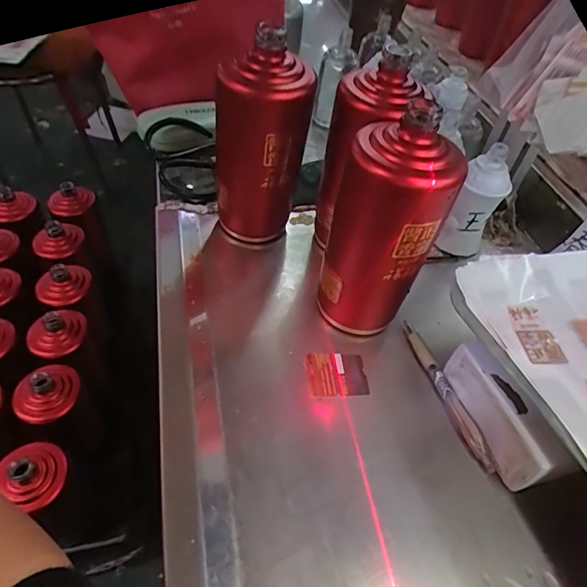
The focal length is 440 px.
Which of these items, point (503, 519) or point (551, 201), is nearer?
point (503, 519)

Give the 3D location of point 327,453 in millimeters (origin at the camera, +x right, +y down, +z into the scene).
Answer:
(25, 117, 327)

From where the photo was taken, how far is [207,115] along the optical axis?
54.8 centimetres

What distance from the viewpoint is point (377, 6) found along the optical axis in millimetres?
658

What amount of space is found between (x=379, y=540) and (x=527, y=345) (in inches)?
7.40

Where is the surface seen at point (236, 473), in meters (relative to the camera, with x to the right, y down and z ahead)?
(-0.040, 0.125, 0.307)

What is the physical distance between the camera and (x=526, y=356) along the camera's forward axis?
34.2 cm

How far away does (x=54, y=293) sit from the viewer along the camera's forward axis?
0.65m

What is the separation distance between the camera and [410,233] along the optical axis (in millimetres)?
311

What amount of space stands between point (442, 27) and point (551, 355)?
84.0 centimetres

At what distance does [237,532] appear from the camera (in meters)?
0.28

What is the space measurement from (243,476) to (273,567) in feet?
0.19

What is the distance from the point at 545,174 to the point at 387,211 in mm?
351

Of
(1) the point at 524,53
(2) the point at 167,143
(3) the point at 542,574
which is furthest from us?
(2) the point at 167,143

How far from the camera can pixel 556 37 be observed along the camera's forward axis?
338 mm

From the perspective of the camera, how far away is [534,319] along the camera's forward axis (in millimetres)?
373

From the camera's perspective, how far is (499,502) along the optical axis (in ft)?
1.04

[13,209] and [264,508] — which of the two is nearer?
[264,508]

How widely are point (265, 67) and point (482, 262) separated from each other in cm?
24.1

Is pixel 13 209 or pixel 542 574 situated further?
pixel 13 209

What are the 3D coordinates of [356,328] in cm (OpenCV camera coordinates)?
(5.6, 3.2, 40.0)

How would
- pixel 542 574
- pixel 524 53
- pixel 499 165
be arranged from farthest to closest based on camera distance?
pixel 499 165, pixel 524 53, pixel 542 574

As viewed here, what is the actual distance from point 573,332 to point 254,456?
27.8 cm
